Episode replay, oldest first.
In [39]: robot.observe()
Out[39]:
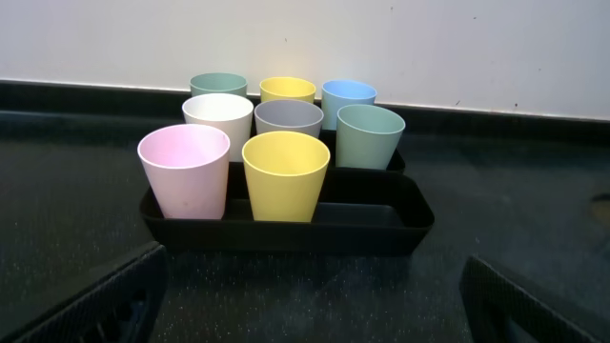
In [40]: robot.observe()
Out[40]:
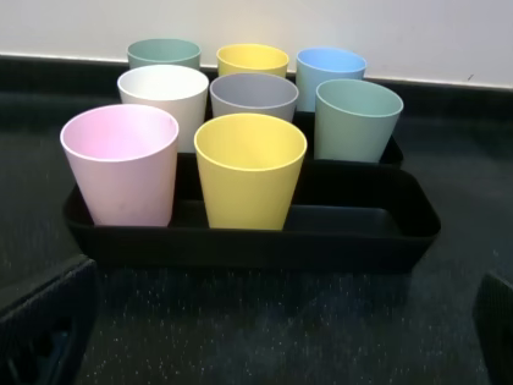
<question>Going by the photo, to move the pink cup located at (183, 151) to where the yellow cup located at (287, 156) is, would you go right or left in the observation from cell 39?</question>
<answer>right</answer>
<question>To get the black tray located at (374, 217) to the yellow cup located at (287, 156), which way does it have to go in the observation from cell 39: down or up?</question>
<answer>up</answer>
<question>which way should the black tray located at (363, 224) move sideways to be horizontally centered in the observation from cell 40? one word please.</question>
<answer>left</answer>
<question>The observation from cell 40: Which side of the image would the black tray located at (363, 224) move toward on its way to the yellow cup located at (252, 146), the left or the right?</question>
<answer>left</answer>
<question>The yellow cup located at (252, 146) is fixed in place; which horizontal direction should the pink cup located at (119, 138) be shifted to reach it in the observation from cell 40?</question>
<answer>right</answer>
